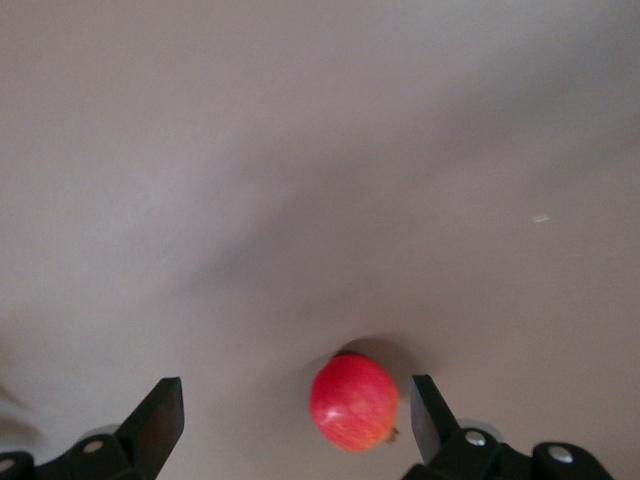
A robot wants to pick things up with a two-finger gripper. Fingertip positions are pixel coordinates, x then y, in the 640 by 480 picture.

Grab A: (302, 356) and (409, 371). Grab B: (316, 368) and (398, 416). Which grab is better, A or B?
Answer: B

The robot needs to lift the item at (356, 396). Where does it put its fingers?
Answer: [[301, 388], [406, 401]]

